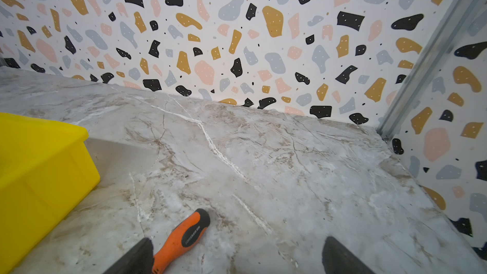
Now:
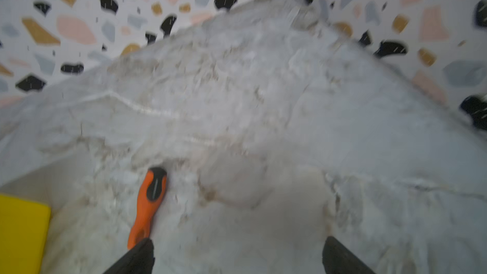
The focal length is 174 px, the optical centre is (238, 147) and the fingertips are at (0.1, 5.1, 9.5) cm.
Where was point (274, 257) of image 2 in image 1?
out of view
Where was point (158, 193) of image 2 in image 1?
[192, 241]
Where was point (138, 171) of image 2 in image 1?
[183, 201]
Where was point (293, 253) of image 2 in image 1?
out of view
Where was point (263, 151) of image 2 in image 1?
out of view
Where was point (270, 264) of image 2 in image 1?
out of view
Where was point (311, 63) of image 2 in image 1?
[397, 213]
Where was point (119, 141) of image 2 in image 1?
[184, 163]
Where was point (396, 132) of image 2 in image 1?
out of view
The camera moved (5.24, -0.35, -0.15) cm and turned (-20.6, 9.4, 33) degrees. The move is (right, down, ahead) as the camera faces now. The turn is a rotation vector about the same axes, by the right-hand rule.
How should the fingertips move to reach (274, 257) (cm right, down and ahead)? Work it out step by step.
Same point in image 1: out of view, so can't triangulate
Estimated depth ≈ 16.1 cm
Right of the camera ≈ 3.3 cm
Down from the camera ≈ 9.5 cm
From the fingertips = (right, down, depth) - fingertips = (3.3, 9.5, 16.1) - (0.1, 5.1, 9.5) = (3.2, 4.4, 6.6) cm
Is that point where the fingertips would close? no
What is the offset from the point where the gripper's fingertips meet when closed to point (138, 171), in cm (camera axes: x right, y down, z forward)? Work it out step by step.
Same point in image 1: (183, 201)
Lens distortion: small
Without the rotation = (183, 201) rotated by (20.6, -9.4, -33) degrees = (178, 169)
Shift in x = 178 - 138 = 40 px
Pixels from centre = 178 - 238 = -60 px
Depth = (focal length * move right - pixels from centre * move ahead) / shift = (174 * 5.24 - (-60) * (-0.15)) / 40 = (911.76 - 9) / 40 = 902.76 / 40 = 22.6 cm
Right of the camera ≈ -13.1 cm
Down from the camera ≈ 2.9 cm
From the fingertips = (right, down, depth) - fingertips = (-13.1, 2.9, 22.6) - (0.1, 5.1, 9.5) = (-13.2, -2.2, 13.1) cm
Is that point where the fingertips would close? no
